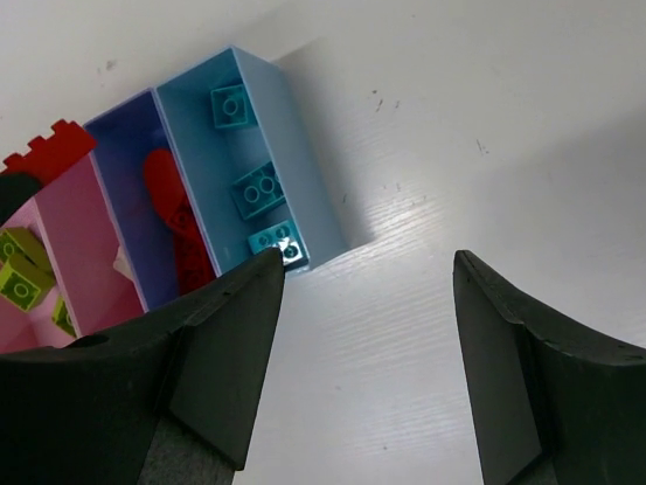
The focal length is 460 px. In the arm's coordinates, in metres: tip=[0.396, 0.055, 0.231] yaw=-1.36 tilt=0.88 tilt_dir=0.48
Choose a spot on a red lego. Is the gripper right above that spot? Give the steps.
Red lego: pixel (53, 154)
Where the gripper would land: (462, 219)
Gap right in the image: about -0.224 m
Gap up in the image: about 0.043 m
Image right, in the arm's axes = (cos(yaw), sin(yaw)) = (cos(-1.36), sin(-1.36)) = (0.209, -0.978)
Image up, in the arm's axes = (-sin(yaw), cos(yaw)) = (0.978, 0.209)
Move = gap right * image right + gap up * image up = -0.224 * (0.209, -0.978) + 0.043 * (0.978, 0.209) = (-0.005, 0.228) m
New position = tip + move = (0.396, 0.055) + (-0.005, 0.228) = (0.391, 0.283) m
Distance to move = sqrt((-0.005)^2 + 0.228^2) = 0.228 m
Lined up (within 0.02 m)? 0.228 >= 0.02, so no
